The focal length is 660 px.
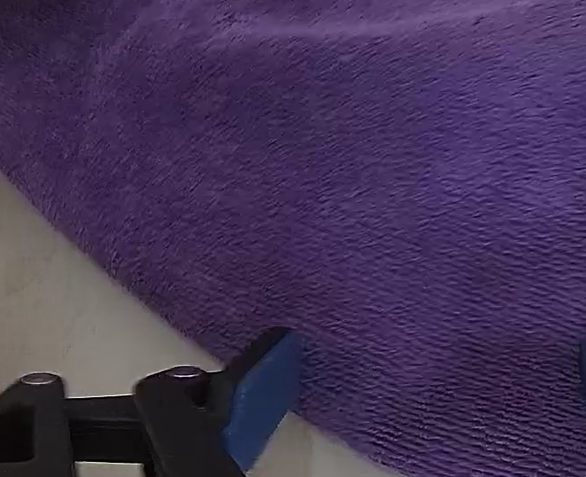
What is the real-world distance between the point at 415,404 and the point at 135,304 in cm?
9.6

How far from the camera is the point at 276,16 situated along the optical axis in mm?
214

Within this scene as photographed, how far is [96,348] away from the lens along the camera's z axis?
210 millimetres

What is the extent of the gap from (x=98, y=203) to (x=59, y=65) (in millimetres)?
68

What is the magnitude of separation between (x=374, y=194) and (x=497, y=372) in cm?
5.7

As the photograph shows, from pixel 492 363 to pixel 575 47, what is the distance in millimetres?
84

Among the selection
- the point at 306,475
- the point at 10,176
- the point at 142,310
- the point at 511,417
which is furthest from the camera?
the point at 10,176

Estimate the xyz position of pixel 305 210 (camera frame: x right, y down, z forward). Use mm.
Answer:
(4, -8, 183)

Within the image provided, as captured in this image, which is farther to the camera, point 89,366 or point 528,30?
point 89,366

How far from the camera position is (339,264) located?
0.176m

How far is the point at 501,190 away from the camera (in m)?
0.162

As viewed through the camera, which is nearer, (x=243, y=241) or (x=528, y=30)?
(x=528, y=30)

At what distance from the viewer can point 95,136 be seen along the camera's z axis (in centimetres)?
22.1

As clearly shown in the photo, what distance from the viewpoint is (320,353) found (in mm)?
173

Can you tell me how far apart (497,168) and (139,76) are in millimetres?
126

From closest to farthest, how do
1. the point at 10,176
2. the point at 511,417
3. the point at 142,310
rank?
the point at 511,417, the point at 142,310, the point at 10,176

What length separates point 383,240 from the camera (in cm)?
17.3

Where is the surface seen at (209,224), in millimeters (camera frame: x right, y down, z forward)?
(-25, -4, 193)

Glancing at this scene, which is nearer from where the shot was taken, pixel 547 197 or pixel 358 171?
pixel 547 197

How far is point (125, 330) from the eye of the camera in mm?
208

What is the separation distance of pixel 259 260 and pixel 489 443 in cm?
7.9

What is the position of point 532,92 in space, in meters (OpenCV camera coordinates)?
(0.061, -0.038, 0.159)

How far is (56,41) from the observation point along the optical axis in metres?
0.247
